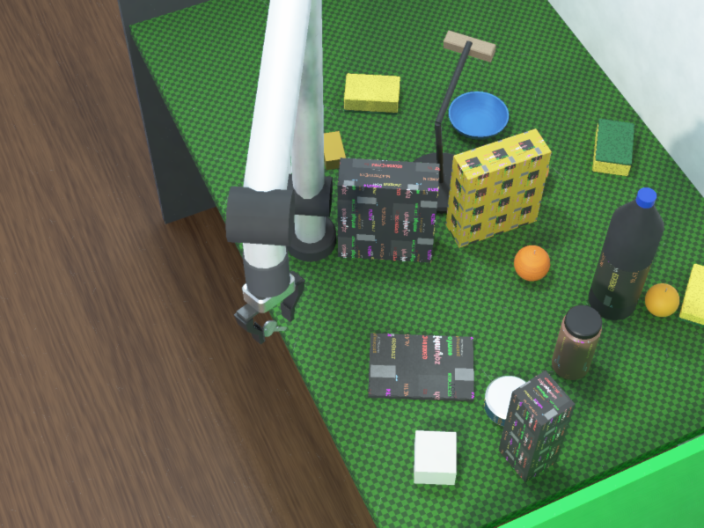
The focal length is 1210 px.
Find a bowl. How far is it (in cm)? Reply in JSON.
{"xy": [478, 114], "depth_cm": 245.7}
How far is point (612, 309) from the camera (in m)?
2.156
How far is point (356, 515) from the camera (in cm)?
272.6
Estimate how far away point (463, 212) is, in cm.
218.4
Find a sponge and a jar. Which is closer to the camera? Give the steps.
Sponge: at (613, 147), depth ≈ 236.5 cm
Jar: at (576, 342), depth ≈ 200.6 cm
Compare the depths: 200.6 < 236.5
Answer: jar
